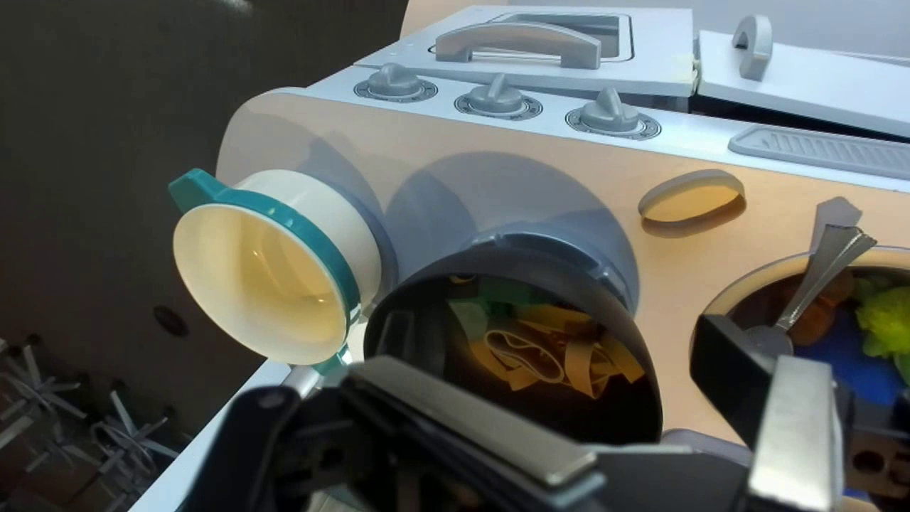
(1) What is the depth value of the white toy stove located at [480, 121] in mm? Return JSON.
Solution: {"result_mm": 305}
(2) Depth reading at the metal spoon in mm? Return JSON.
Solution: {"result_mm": 254}
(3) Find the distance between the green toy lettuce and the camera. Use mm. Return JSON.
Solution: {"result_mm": 306}
